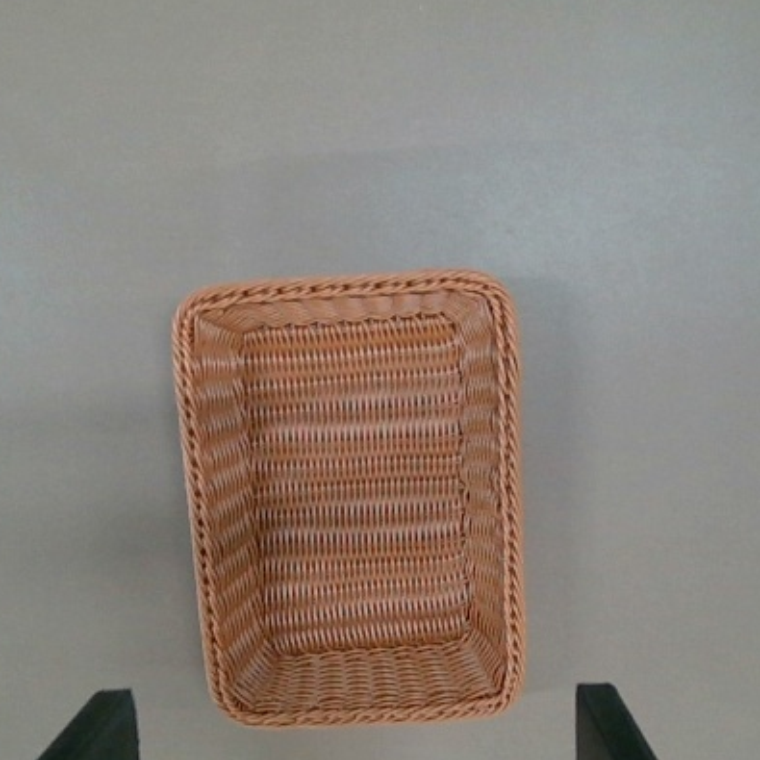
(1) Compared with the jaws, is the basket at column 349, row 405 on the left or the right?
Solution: left
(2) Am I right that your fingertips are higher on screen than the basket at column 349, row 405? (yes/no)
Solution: no
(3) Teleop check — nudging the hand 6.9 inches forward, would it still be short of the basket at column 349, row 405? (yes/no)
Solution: yes
